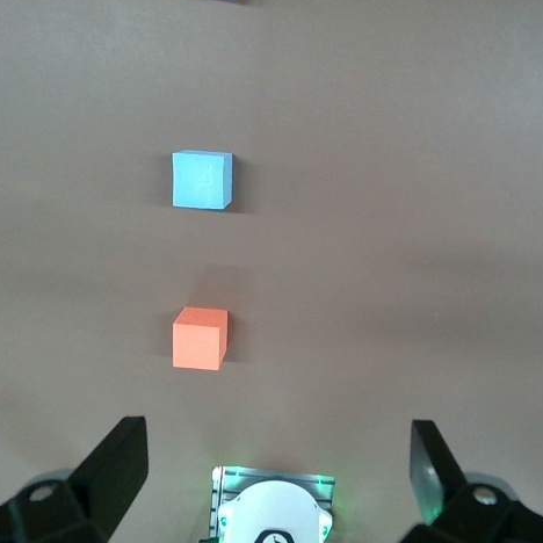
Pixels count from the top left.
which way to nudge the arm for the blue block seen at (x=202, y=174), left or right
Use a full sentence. Relative to the end effector, the blue block seen at (x=202, y=174) falls on the left.
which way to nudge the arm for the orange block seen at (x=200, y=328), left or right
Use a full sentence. Relative to the end effector, the orange block seen at (x=200, y=328) falls on the left.
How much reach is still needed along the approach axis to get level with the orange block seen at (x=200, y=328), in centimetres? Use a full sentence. The gripper's remaining advance to be level with the orange block seen at (x=200, y=328) is 40.7 cm.
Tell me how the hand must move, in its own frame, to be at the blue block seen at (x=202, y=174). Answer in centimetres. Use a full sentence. Measured from the fingertips in the end effector's frame, the blue block seen at (x=202, y=174) lies 11.1 cm left, 12.3 cm up and 36.4 cm forward.
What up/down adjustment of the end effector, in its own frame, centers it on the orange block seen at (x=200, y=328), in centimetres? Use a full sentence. In the gripper's frame, the vertical correction needed to align with the orange block seen at (x=200, y=328) is 6.8 cm down.
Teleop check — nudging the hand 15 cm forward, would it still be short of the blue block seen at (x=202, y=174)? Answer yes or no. Yes
